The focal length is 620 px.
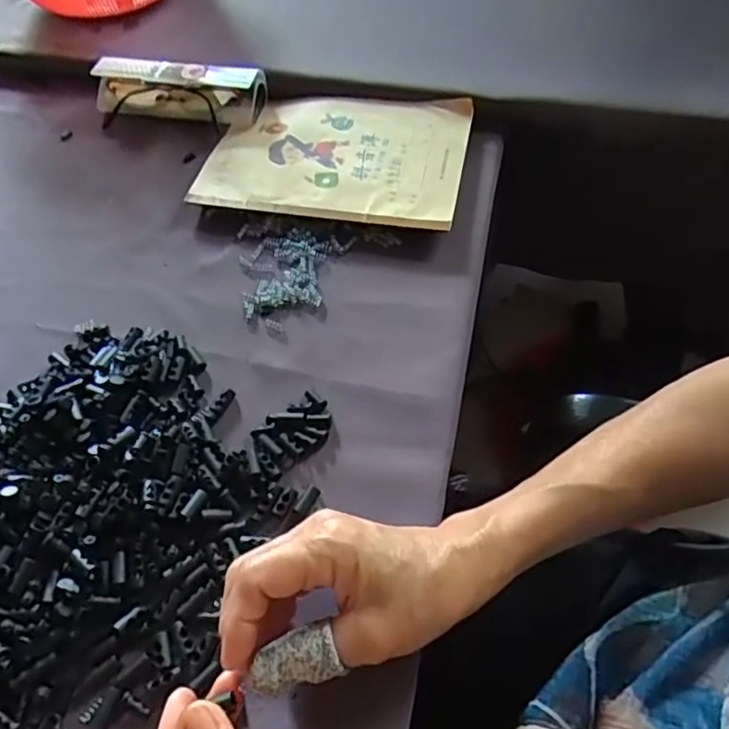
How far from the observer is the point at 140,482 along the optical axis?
36.5 centimetres

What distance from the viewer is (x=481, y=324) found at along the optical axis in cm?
84.0

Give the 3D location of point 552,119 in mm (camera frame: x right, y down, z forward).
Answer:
(156, -204, 515)

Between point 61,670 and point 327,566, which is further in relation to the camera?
point 61,670

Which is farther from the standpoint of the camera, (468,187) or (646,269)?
(646,269)

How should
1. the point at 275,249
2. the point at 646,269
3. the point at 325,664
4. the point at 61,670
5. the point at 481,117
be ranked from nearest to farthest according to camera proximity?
the point at 325,664 → the point at 61,670 → the point at 275,249 → the point at 481,117 → the point at 646,269

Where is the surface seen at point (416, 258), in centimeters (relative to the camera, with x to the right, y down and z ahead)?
(3.9, -7.9, 45.9)

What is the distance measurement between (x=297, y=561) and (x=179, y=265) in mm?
285

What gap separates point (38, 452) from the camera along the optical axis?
14.67 inches

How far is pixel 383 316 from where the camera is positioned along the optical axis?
43.5 cm

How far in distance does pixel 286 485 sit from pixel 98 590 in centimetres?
11.6

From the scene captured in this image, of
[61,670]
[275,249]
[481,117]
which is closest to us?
[61,670]

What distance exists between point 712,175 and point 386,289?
1.058 feet

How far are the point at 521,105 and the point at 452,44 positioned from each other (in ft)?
1.302

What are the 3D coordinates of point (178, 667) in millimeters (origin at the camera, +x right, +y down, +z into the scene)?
(-97, 157, 318)

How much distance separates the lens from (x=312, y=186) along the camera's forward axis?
48.8 cm

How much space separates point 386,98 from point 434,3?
33.1cm

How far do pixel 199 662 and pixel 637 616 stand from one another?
0.231 metres

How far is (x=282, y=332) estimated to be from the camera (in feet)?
1.417

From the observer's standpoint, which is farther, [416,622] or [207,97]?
[207,97]

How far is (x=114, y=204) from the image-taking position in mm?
506

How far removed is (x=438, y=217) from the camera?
0.455 metres

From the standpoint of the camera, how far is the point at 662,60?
766 millimetres
